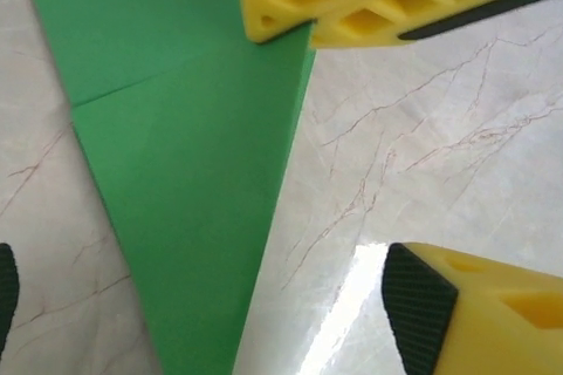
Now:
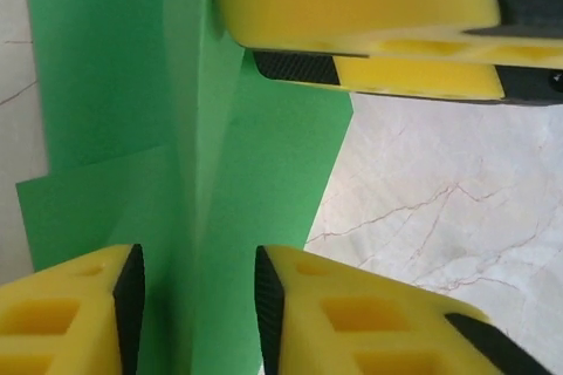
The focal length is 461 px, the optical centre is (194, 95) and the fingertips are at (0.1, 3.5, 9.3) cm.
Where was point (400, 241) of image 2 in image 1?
[453, 98]
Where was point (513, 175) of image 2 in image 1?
[559, 12]
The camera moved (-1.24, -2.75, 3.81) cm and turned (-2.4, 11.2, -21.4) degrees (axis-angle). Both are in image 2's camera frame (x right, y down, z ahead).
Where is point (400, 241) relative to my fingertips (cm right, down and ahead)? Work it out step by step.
Match in image 1: (453, 98)
Lens distortion: small
Without the rotation = (453, 98) rotated by (2.4, -11.2, 21.4) degrees = (333, 150)
Parallax in y = 150 - 241 = -91 px
Pixels from centre = 150 - 95 = 55 px
Depth = (focal length * move down - pixels from centre * move ahead) / parallax = (461 * (-2.75) - 55 * 3.81) / (-91) = (-1267.75 - 209.55) / (-91) = -1477.3 / (-91) = 16.2 cm
Right of the camera = (x - centre x) * depth / focal length = (400 - 194) * 16.2 / 461 = 7.2 cm
Down from the camera = (y - centre y) * depth / focal length = (241 - 95) * 16.2 / 461 = 5.1 cm
Offset = (right, down, depth) - fingertips = (7.2, 5.1, 16.2) - (0.1, 3.5, 9.3) = (7.1, 1.6, 6.9) cm
Between the fingers? no
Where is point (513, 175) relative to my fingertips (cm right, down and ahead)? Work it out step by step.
Match in image 1: (559, 12)
Lens distortion: small
Without the rotation = (559, 12) rotated by (2.4, -11.2, 21.4) degrees = (440, 111)
Parallax in x = 440 - 513 = -73 px
Pixels from centre = 440 - 194 = 246 px
Depth = (focal length * move right - pixels from centre * move ahead) / parallax = (461 * (-1.24) - 246 * 3.81) / (-73) = (-571.64 - 937.26) / (-73) = -1508.9 / (-73) = 20.7 cm
Right of the camera ~ 14.5 cm
Down from the camera ~ 3.6 cm
Offset = (right, down, depth) - fingertips = (14.5, 3.6, 20.7) - (0.1, 3.5, 9.3) = (14.4, 0.1, 11.4) cm
Between the fingers? no
